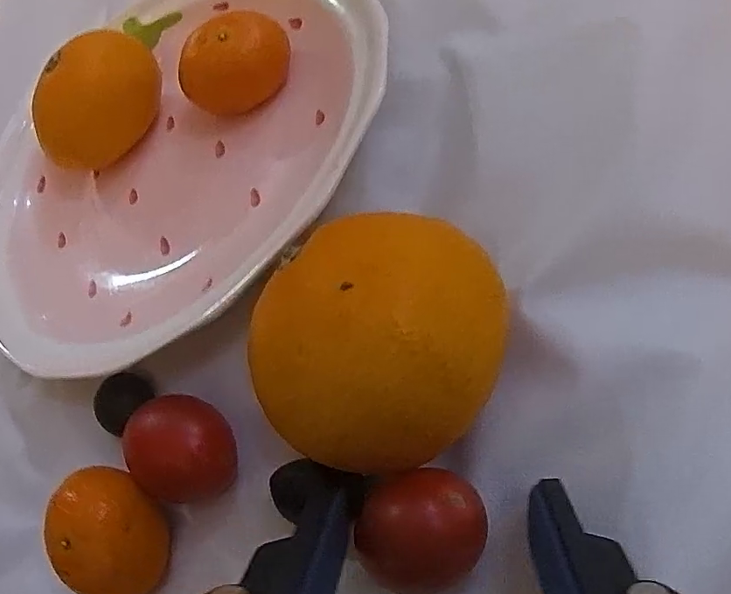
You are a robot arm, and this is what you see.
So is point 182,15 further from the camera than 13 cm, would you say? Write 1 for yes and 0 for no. 1
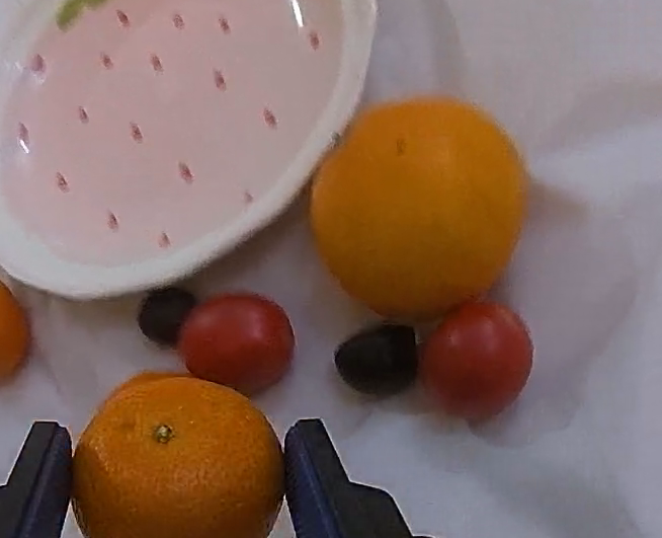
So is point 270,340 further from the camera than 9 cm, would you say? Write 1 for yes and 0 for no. 1
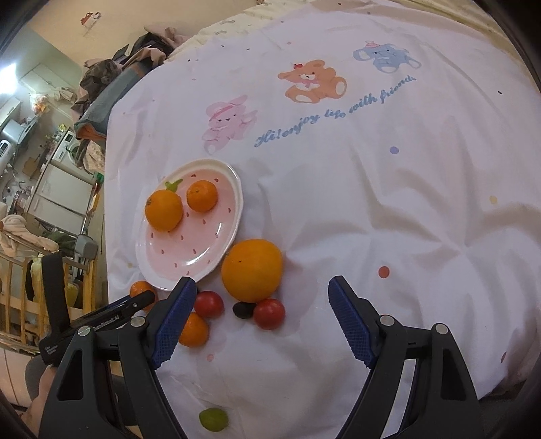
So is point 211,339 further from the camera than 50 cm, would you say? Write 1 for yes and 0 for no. 0
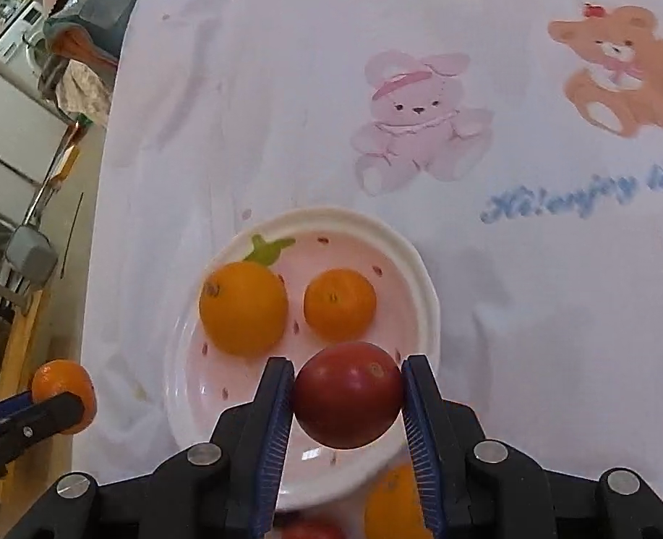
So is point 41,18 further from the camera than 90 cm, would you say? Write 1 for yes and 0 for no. 1
